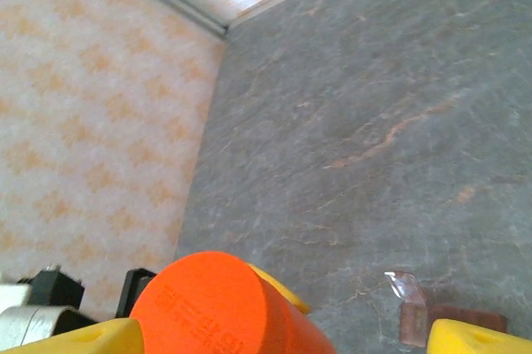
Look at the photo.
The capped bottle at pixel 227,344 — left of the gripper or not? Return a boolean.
True
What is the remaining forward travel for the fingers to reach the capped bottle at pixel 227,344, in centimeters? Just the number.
0.8
